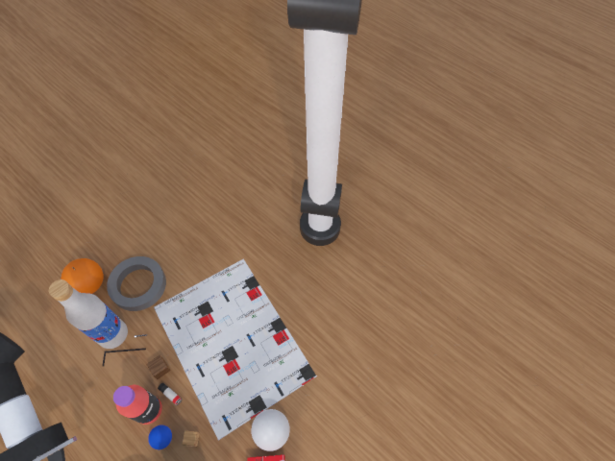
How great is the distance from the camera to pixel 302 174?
111.9 cm

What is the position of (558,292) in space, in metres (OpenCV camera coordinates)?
(0.530, 0.131, 0.963)

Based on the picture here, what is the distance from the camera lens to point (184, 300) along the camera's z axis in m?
0.952

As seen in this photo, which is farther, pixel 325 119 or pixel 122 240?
pixel 122 240

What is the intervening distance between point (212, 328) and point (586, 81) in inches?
47.82

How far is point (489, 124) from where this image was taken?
1.204 meters

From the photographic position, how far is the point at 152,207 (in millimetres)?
1069

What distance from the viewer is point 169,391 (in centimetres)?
84.7

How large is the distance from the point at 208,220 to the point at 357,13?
669 mm

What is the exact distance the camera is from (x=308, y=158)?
0.778 metres

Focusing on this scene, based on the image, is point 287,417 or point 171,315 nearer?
point 287,417

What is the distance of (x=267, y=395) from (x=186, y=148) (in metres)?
0.643

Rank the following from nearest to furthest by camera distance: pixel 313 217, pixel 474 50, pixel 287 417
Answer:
pixel 287 417
pixel 313 217
pixel 474 50

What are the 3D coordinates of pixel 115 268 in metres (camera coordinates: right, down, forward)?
(-0.404, 0.080, 0.963)

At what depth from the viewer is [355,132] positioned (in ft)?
3.901

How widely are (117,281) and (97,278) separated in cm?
4.1

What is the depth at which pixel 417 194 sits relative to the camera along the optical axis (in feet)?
3.575
